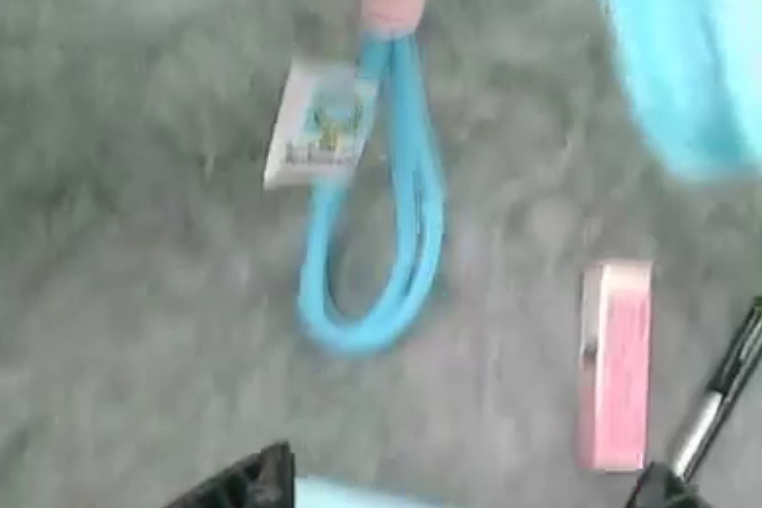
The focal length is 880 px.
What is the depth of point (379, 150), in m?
0.26
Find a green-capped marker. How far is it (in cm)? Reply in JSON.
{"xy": [757, 330], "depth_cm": 28.5}
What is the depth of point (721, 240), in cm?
28.7
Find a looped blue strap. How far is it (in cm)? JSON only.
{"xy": [375, 232], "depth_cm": 26.1}
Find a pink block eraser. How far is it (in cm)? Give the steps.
Pixel: (614, 363)
Endpoints: (611, 470), (617, 260)
Size in the image = sqrt((617 - 611)^2 + (470 - 260)^2) = 210 px
True size ≈ 6.3 cm
Distance = focal length * true size / size in the image = 880 * 6.3 / 210 = 26.4 cm
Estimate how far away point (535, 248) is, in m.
0.27
